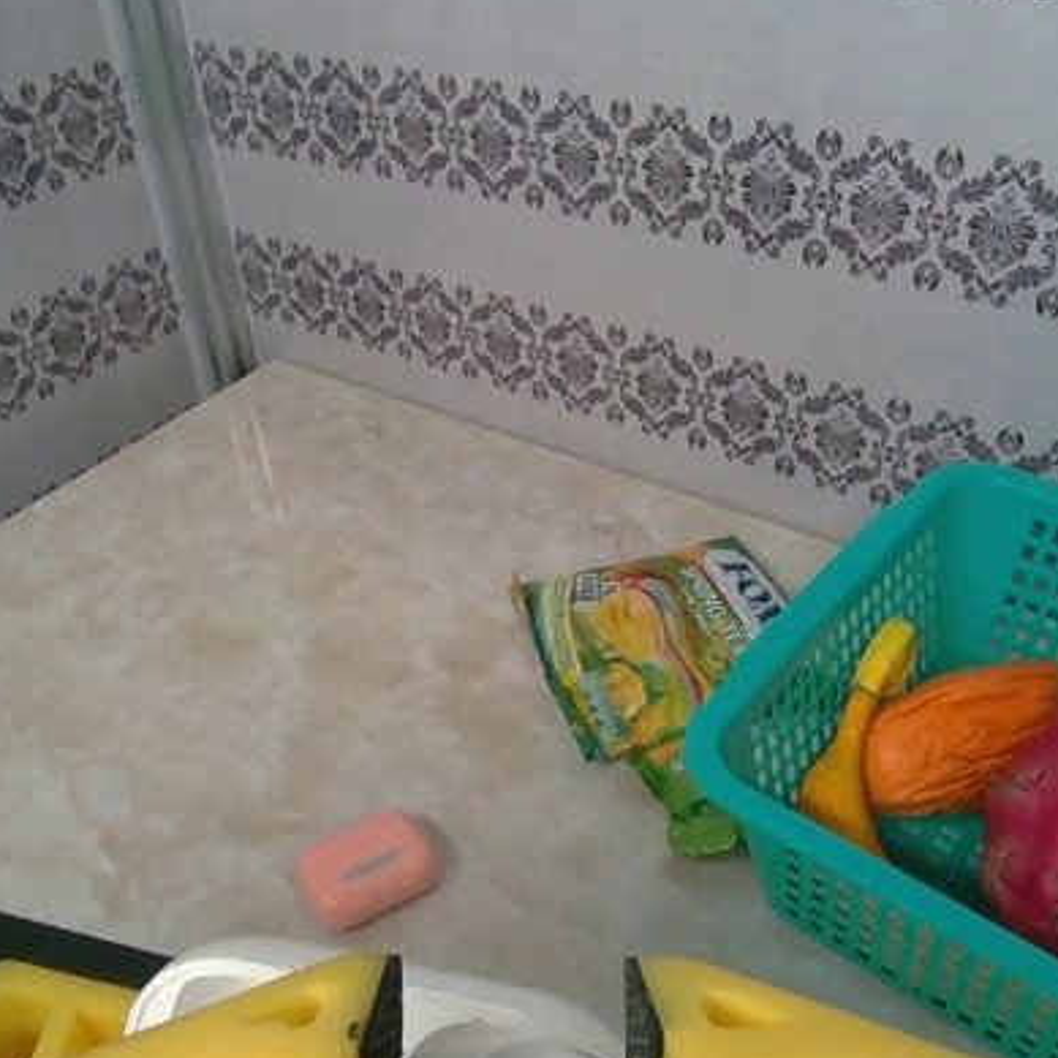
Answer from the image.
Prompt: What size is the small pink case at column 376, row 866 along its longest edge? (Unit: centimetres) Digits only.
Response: 6.0

